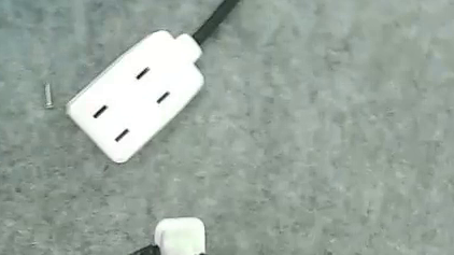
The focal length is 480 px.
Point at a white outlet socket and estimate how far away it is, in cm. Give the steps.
Position in the image: (138, 95)
Edge pixels: (90, 138), (195, 42)
Span in the image = sqrt((195 - 90)**2 + (138 - 42)**2) = 142 px
Physical span ~ 5.9 cm
Distance = focal length * physical span / span in the image = 480 * 5.9 / 142 = 19.9 cm
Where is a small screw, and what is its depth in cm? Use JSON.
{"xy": [47, 95], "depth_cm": 19.4}
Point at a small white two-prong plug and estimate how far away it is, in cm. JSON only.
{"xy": [179, 243], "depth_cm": 14.7}
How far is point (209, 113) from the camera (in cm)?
21.9
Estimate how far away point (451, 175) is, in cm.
27.3
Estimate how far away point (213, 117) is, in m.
0.22
